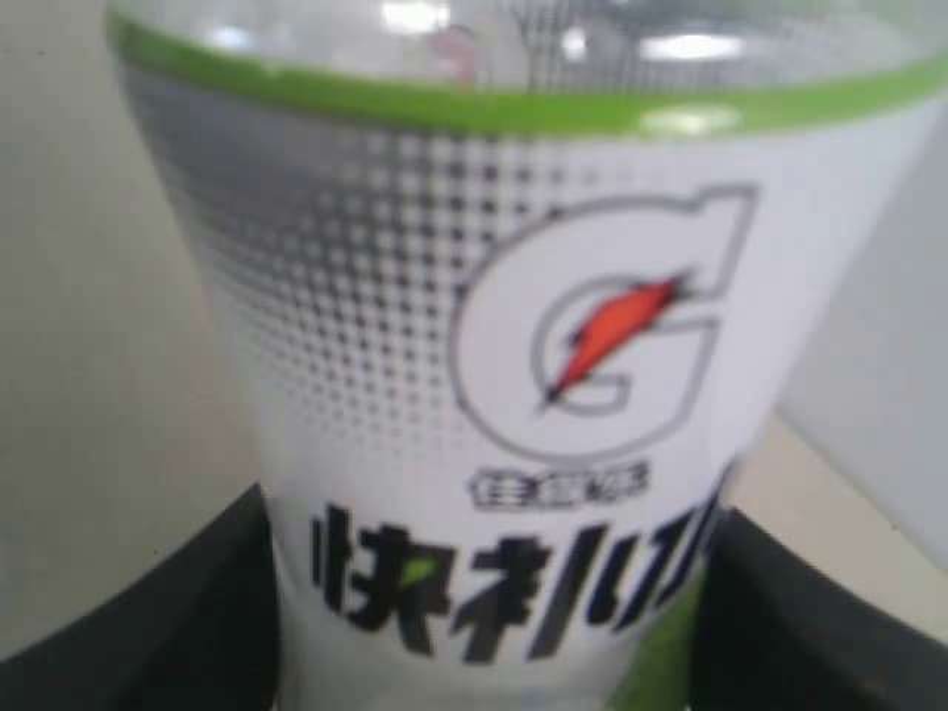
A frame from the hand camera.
How far off is the bottle from the hand's fingertips? Answer: 0.078 m
